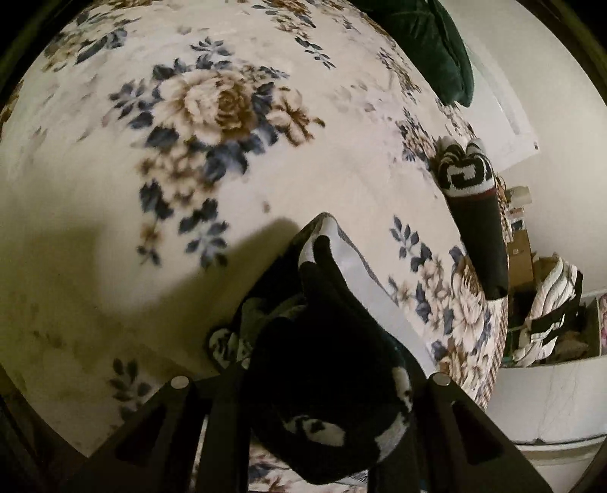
Q: Please tell me the depth of the point at <249, 197> as seen from the camera. Reply in plain English.
A: Estimated at 17.9cm.
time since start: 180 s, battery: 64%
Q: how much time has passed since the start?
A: 180 s have passed since the start.
Q: What's the depth to the point at <308, 181>? Reply in plain English.
A: About 21.4cm from the camera.
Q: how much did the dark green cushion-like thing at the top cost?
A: i can't tell its price from a photo.
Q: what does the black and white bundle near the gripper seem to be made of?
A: it seems to be made of soft fabric.
Q: If I'm looking through this camera, how far away is the floral bedspread near <189, 151>? Reply in plain English.
A: Maybe 15.4cm.
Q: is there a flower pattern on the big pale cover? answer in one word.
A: yes
